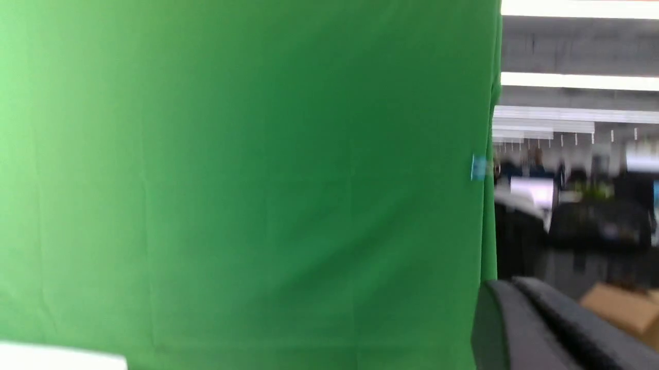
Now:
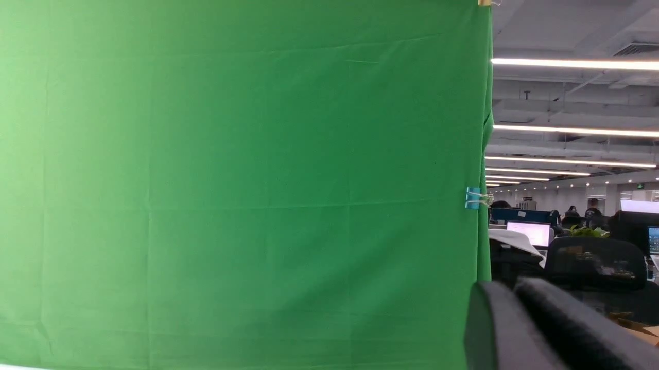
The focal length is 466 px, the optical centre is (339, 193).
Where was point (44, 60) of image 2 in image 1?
[27, 30]
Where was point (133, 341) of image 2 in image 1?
[136, 316]
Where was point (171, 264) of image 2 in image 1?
[171, 240]
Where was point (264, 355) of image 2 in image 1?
[267, 328]
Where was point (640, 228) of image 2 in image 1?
[645, 184]
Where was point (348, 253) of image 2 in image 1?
[350, 227]
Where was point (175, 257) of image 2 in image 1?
[174, 233]
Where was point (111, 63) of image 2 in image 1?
[98, 32]
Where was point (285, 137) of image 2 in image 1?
[283, 109]
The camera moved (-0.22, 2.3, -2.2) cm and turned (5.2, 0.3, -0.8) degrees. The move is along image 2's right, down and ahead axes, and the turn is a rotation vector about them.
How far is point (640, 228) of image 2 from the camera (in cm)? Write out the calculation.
Same point in image 1: (645, 184)
Lens distortion: small
Corrected for the turn = (645, 184) rotated by (-5.2, -0.3, 0.8) degrees = (642, 231)
Disparity in y = 231 - 228 = 3 px, too small to triangulate
Depth by eye ≈ 268.8 cm
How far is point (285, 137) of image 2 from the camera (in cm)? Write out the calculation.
Same point in image 1: (283, 109)
Lens distortion: small
Corrected for the turn = (283, 109) rotated by (-5.2, -0.3, 0.8) degrees = (282, 151)
Disparity in y = 151 - 137 = 14 px
Pixels from centre = 151 - 193 = -42 px
Depth = (focal length * move down - pixels from centre * move ahead) / disparity = (466 * 2.3 - (-42) * (-2.2)) / 14 = (1071.8 - 92.4) / 14 = 979.4 / 14 = 70.0 cm
